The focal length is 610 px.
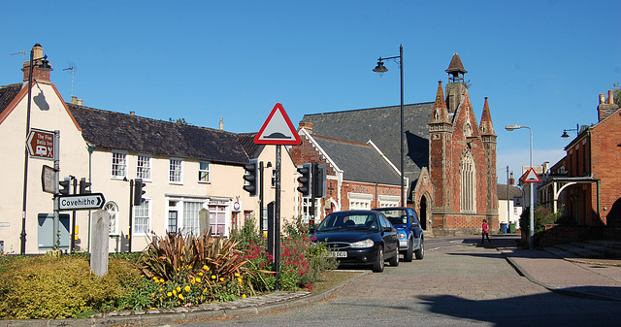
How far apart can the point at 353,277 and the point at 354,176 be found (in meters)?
33.3

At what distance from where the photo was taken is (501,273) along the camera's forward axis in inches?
632

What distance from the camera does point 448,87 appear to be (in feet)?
208

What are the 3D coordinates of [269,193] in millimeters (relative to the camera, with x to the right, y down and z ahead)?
(-2736, 1995, 40750)

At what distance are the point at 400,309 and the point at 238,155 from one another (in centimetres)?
3151

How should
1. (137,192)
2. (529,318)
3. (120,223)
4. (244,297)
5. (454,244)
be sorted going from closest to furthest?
1. (529,318)
2. (244,297)
3. (137,192)
4. (120,223)
5. (454,244)

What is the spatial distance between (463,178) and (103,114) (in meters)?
38.1

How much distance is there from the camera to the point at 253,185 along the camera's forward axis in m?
13.7

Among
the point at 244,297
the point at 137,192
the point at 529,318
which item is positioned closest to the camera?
the point at 529,318

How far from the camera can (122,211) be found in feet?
106

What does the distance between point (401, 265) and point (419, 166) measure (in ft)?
134

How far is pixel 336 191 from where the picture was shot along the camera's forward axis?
44375mm

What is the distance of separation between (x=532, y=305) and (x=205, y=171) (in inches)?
1162

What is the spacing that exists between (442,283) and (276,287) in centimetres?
414

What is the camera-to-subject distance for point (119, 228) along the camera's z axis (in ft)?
105

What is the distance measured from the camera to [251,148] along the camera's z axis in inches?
1656

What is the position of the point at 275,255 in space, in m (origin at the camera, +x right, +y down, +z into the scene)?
(-0.65, 1.70, 11.31)

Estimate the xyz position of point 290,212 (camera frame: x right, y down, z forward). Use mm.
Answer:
(-1422, 3468, 43906)

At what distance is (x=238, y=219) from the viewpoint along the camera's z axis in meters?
40.1

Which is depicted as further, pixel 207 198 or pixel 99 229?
pixel 207 198

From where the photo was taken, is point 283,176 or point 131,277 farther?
point 283,176

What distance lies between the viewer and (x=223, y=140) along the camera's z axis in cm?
4119

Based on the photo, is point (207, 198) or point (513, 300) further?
point (207, 198)
